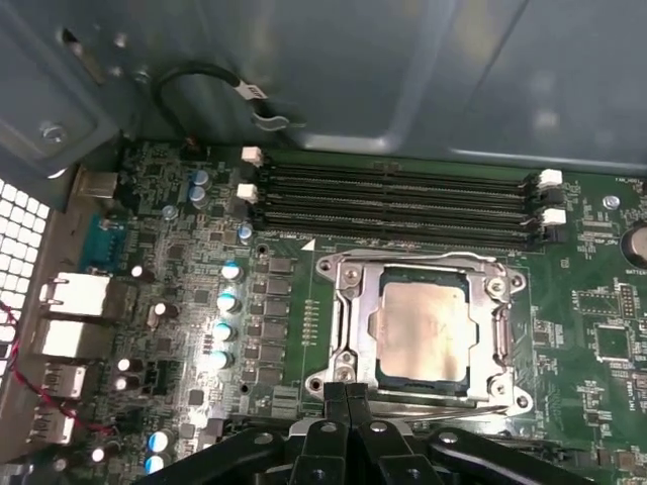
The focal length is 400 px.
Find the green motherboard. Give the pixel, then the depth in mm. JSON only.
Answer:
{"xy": [596, 303], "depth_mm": 193}

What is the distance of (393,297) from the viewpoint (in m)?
0.186

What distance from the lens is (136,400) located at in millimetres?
179

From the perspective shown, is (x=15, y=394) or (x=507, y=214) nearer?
(x=15, y=394)

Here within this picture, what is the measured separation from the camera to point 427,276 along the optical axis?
0.631 feet

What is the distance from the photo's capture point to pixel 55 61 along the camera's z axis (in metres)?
0.128

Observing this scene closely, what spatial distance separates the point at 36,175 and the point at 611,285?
0.262 meters

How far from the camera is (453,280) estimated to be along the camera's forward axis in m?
0.192

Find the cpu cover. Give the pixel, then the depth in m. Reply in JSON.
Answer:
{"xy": [356, 313], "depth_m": 0.186}

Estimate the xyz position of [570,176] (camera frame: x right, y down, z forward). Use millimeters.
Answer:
(133, -38, 212)

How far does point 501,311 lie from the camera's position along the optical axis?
0.609 ft

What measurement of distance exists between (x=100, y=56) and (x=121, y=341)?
122 millimetres

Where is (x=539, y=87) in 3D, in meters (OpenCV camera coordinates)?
(0.086, -0.063, 0.157)

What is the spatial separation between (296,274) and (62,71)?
0.122 meters

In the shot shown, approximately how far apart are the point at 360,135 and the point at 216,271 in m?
0.100

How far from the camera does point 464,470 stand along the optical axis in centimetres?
10.1

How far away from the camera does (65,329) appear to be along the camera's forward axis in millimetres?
161

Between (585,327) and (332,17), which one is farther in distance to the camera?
(585,327)

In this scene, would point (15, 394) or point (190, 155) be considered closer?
point (15, 394)
